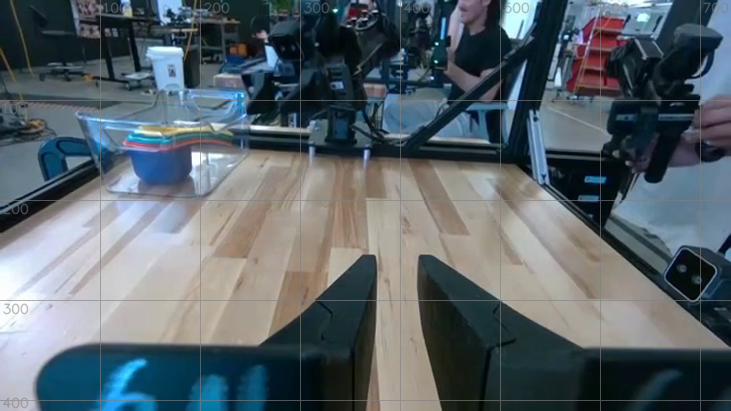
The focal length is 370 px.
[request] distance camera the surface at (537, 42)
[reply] 0.660 meters.
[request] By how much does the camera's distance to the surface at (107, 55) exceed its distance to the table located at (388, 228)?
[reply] 3.664 meters.
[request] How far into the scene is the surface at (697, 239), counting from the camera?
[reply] 2.320 meters.
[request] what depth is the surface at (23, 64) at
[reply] 3.800 meters.
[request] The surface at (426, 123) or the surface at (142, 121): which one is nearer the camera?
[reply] The surface at (142, 121).
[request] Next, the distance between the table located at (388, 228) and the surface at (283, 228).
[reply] 0.133 meters.
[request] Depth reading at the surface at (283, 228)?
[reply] 0.460 meters.
